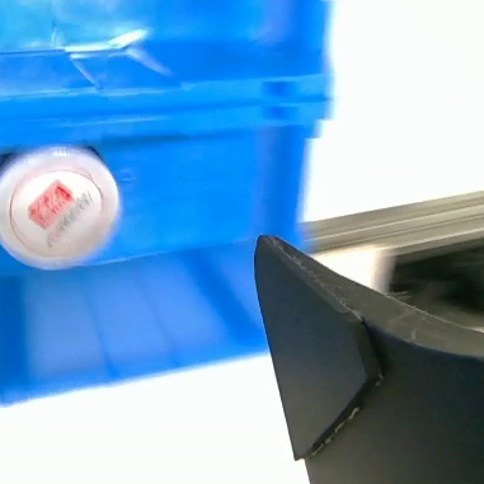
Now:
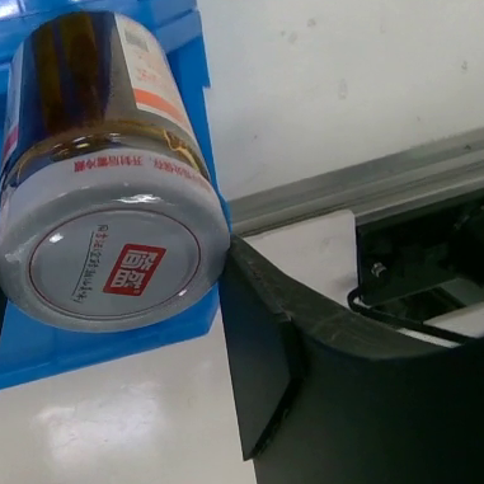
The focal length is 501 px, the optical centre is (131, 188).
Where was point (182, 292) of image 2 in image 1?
moved
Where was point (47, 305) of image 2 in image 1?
moved
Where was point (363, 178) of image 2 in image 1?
[393, 218]
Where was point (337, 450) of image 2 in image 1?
on the gripper
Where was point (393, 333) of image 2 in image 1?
on the gripper
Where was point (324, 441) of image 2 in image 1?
on the gripper
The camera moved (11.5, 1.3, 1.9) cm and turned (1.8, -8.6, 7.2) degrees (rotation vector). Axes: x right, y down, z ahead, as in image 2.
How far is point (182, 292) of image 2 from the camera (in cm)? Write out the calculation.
In image 1: it moved, so can't triangulate
Depth ≈ 13.5 cm
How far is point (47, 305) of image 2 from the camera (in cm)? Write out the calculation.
In image 1: it moved, so can't triangulate
Depth ≈ 13.2 cm
